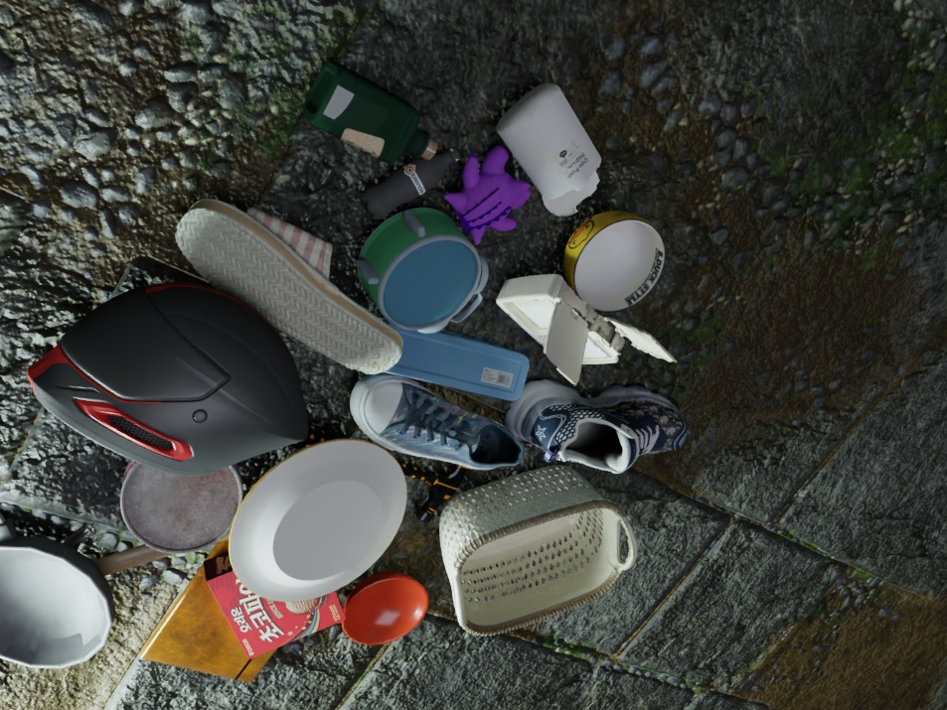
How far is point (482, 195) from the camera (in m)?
0.944
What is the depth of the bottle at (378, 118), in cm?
88.7
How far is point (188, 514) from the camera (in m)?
0.997
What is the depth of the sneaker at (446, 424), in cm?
108.4
